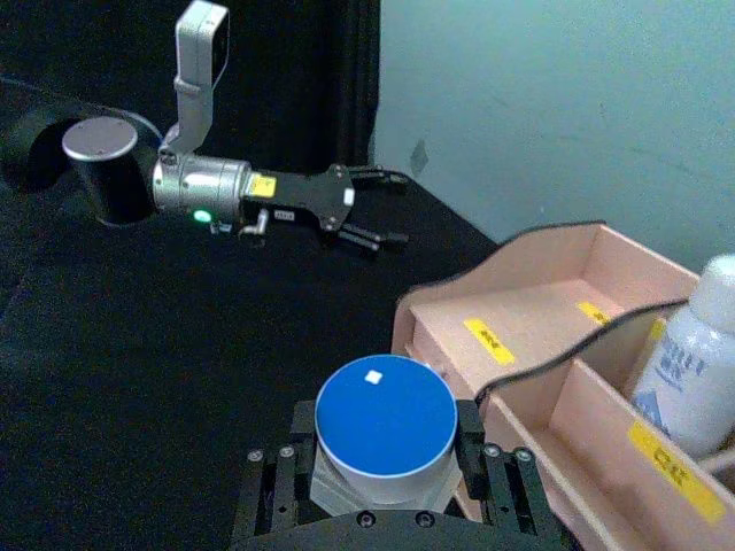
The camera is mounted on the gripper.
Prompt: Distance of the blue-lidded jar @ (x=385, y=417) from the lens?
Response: The range from the camera to the blue-lidded jar @ (x=385, y=417) is 0.148 metres.

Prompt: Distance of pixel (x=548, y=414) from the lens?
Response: The range from the camera to pixel (x=548, y=414) is 0.297 metres.

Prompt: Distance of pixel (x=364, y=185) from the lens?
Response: The range from the camera to pixel (x=364, y=185) is 0.439 metres.

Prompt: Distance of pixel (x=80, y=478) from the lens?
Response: The range from the camera to pixel (x=80, y=478) is 0.306 metres.

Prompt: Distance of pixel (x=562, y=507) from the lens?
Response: The range from the camera to pixel (x=562, y=507) is 0.217 metres.

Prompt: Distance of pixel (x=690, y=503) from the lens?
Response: The range from the camera to pixel (x=690, y=503) is 0.214 metres.

